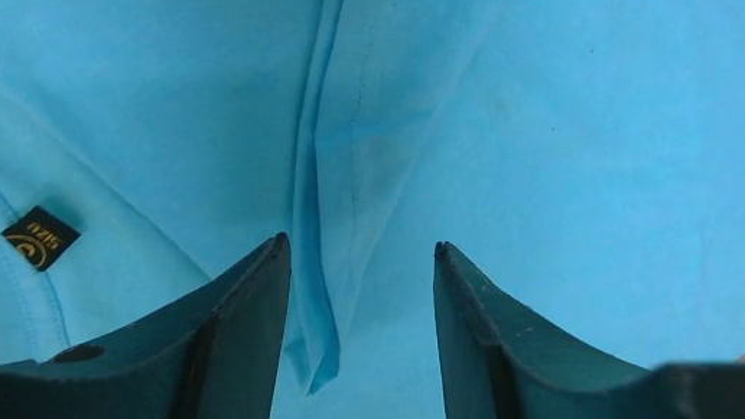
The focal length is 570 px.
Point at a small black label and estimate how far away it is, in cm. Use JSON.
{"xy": [36, 236], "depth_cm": 16.2}
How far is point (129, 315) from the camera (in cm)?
18.8
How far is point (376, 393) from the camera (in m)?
0.24
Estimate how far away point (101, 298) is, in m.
0.18
